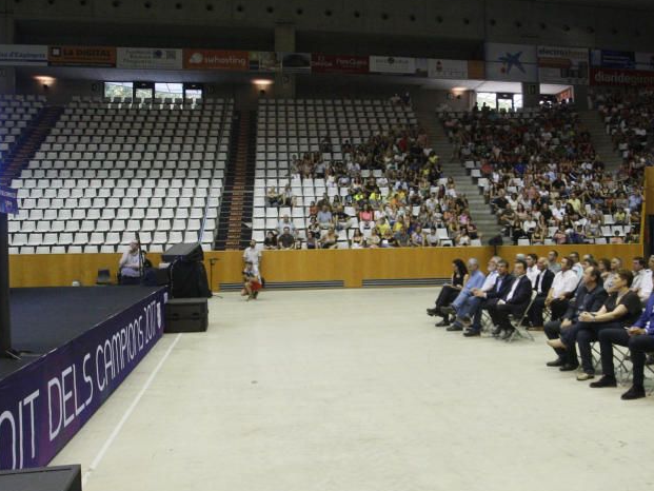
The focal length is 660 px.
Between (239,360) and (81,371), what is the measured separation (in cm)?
293

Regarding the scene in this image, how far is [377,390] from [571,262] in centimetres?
477

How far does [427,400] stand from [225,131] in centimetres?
1994

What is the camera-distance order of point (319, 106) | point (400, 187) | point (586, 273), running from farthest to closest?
point (319, 106)
point (400, 187)
point (586, 273)

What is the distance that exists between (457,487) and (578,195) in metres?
18.5

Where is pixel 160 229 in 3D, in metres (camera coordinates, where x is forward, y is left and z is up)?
(18.47, 4.50, 0.45)

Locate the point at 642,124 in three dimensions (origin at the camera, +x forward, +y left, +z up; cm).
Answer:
(2576, -1279, 488)

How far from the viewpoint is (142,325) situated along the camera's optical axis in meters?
8.95

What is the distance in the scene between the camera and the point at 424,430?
17.5 feet

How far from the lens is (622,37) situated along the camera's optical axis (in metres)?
27.6

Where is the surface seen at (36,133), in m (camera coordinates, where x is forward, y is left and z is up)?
(24.00, 10.12, 3.94)

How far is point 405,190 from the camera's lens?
67.5 ft

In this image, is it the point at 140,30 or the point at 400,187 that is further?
the point at 140,30

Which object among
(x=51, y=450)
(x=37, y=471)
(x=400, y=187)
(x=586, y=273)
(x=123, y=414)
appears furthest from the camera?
(x=400, y=187)

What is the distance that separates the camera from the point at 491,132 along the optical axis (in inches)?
995

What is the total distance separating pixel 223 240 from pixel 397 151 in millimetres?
7681

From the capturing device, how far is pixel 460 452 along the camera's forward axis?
4771 mm

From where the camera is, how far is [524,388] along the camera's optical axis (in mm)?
6702

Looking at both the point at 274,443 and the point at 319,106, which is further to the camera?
the point at 319,106

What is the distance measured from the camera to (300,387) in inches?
275

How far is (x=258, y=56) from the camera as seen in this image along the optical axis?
25.3 m

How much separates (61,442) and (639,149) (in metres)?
24.1

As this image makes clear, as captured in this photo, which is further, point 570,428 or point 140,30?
point 140,30
